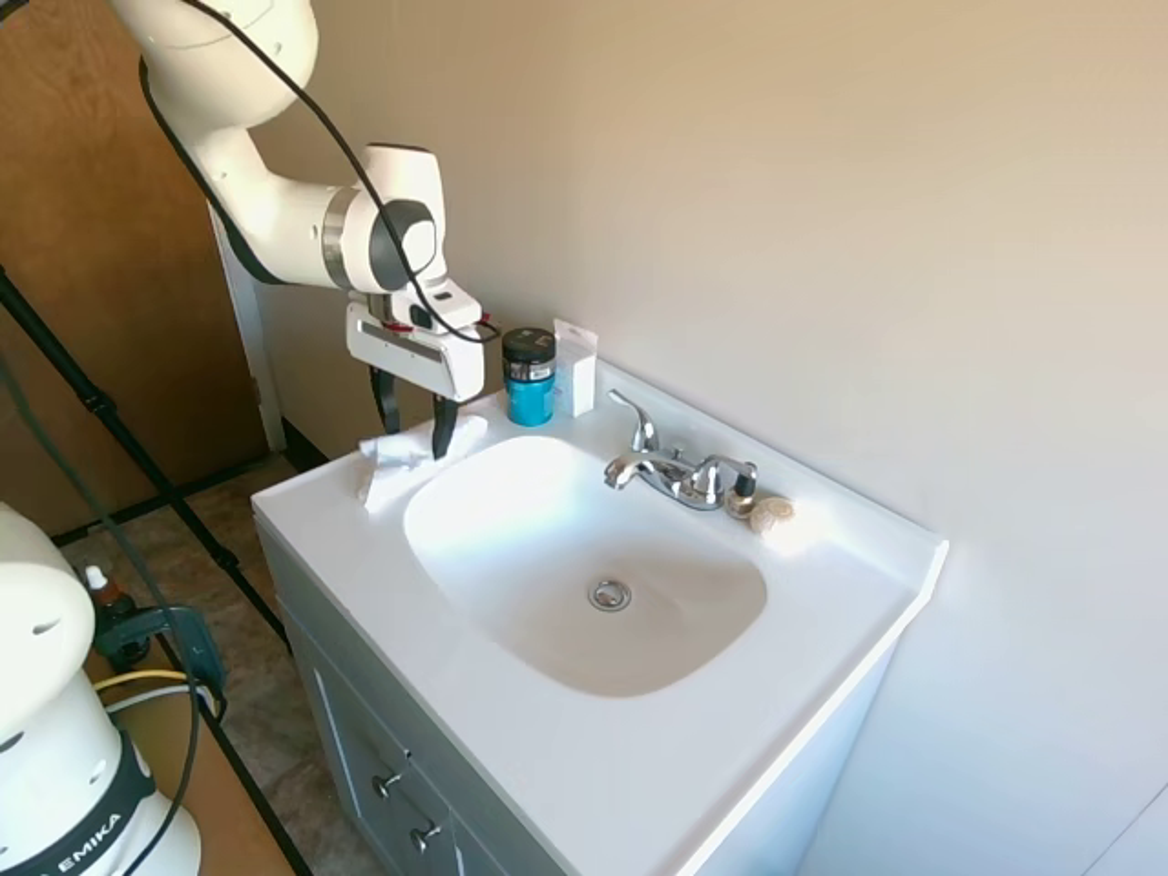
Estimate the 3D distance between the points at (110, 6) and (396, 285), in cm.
29.9
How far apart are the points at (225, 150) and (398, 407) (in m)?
0.381
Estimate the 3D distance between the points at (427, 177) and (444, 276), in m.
0.106
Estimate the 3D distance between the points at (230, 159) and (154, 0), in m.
0.195
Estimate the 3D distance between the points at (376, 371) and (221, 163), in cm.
32.5
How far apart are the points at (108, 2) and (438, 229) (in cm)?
36.0
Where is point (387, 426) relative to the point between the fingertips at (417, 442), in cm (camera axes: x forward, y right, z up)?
0.7, -3.8, 2.0
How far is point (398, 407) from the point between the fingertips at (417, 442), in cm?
5.1
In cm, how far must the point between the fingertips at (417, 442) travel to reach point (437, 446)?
5.3
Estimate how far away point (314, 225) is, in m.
0.644
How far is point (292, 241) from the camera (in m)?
0.650
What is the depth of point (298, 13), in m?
0.454
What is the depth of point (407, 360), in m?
0.813
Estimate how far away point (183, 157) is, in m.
0.569
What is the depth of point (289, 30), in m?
0.451
